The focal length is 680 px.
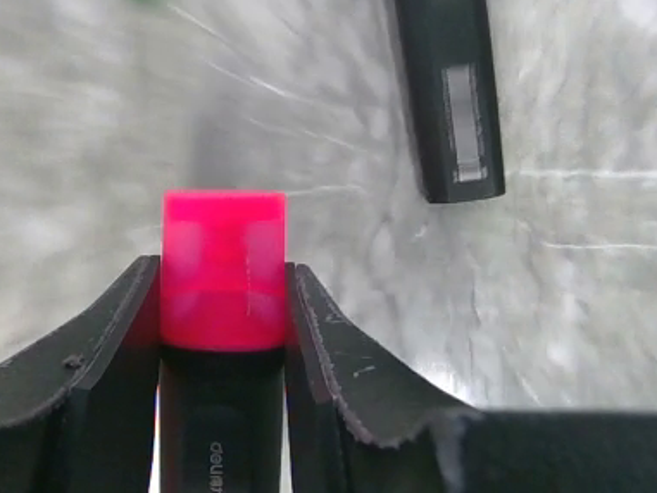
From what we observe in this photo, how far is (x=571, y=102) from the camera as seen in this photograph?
0.218 metres

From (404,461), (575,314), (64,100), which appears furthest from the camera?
(575,314)

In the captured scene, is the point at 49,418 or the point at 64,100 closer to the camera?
the point at 49,418

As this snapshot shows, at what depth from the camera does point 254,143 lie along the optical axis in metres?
0.208

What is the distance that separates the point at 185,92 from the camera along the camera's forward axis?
8.06 inches

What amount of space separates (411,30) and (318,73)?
0.031 metres

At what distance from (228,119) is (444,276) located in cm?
8.3

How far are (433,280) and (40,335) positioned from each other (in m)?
0.123

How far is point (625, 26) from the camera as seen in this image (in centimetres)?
21.9

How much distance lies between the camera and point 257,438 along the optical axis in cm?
13.1

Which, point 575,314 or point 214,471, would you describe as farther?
point 575,314

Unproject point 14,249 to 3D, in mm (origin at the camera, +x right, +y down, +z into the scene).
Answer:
(-98, 1, 201)

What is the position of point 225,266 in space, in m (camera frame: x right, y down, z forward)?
(-0.020, 0.004, 0.130)

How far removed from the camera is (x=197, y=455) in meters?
0.129

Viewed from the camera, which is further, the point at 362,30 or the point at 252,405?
the point at 362,30

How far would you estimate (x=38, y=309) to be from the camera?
7.99 inches

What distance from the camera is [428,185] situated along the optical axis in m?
0.208

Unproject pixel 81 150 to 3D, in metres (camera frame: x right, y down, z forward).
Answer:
(-0.077, -0.030, 0.202)

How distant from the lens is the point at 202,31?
204 mm

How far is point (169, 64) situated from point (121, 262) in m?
0.064

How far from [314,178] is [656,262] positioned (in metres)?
0.110

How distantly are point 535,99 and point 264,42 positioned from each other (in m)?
0.087

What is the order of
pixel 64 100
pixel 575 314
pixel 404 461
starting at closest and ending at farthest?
pixel 404 461, pixel 64 100, pixel 575 314
